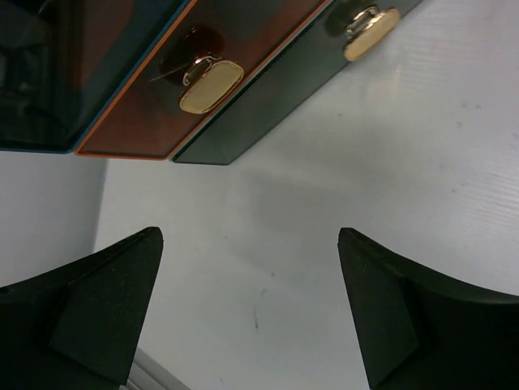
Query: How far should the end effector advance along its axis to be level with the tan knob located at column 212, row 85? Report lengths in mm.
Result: Estimated 72mm.
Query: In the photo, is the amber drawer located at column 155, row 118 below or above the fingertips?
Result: The amber drawer located at column 155, row 118 appears above the fingertips in the photo.
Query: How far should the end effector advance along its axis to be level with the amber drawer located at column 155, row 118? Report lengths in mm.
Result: Estimated 71mm.
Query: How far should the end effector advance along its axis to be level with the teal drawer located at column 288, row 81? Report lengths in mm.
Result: Estimated 124mm.
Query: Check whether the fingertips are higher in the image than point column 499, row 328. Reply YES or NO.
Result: YES.
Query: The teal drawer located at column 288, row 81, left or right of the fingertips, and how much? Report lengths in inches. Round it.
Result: Estimate: 1in right.
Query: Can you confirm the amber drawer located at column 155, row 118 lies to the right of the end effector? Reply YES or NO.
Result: NO
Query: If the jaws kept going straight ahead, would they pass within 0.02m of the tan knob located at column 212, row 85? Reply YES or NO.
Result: NO
